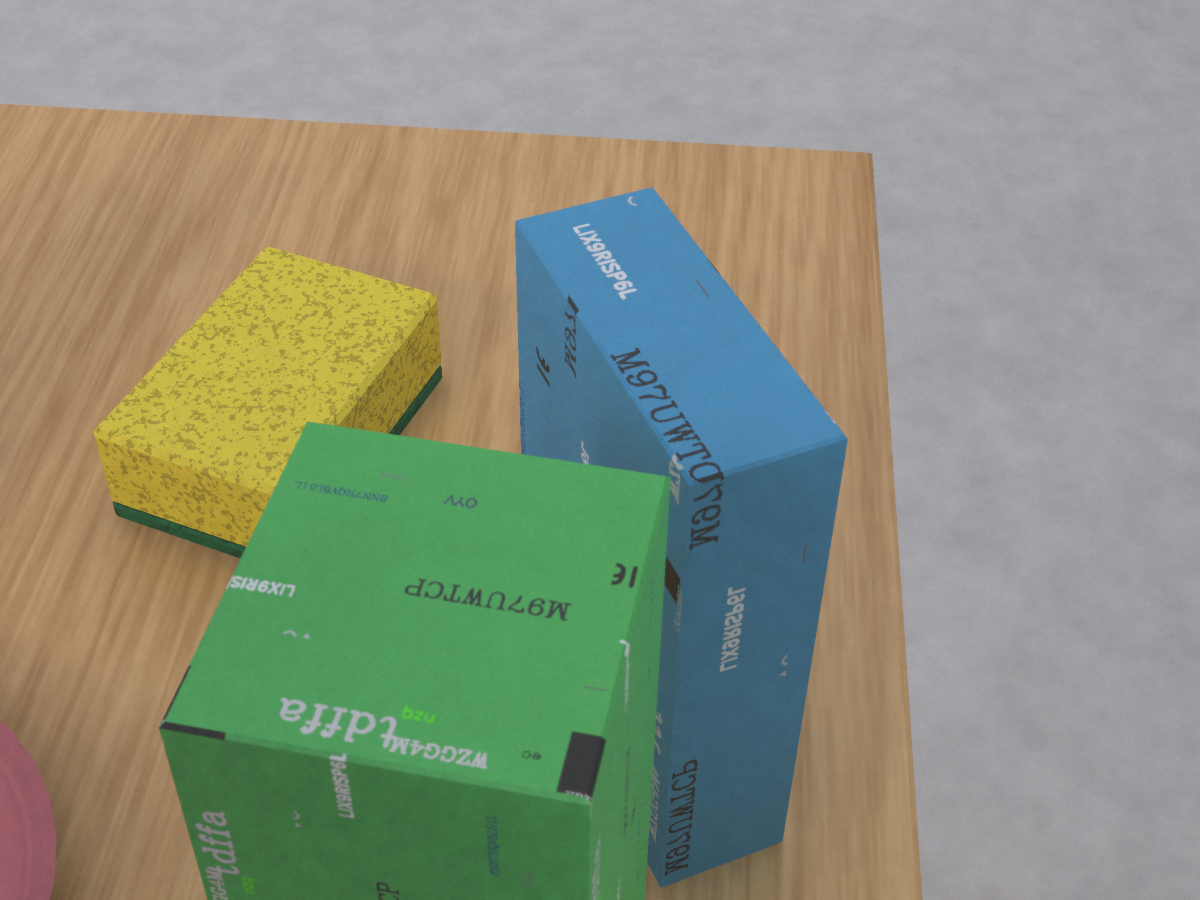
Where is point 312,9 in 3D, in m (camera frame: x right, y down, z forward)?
(-0.399, -0.611, 2.310)

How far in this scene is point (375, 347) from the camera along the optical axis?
1.811 feet

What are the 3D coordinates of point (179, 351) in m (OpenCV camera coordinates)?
(-0.139, -0.032, 0.549)

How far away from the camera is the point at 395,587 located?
0.28m

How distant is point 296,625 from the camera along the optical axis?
276 mm

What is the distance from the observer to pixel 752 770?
429 mm

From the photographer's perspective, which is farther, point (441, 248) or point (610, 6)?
point (610, 6)

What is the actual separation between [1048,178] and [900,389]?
45.4cm

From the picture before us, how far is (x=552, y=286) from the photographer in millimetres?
394

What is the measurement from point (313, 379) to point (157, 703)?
0.12m

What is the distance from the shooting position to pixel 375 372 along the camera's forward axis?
0.55 m

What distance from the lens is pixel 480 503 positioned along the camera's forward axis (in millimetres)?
297

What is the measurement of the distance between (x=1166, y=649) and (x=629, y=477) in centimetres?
132.3

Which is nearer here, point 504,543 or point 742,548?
point 504,543

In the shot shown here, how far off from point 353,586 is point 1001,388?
5.101 ft

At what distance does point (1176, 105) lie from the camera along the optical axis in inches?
85.22

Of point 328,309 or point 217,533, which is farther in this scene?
point 328,309

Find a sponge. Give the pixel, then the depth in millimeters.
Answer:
[263,392], 535 millimeters
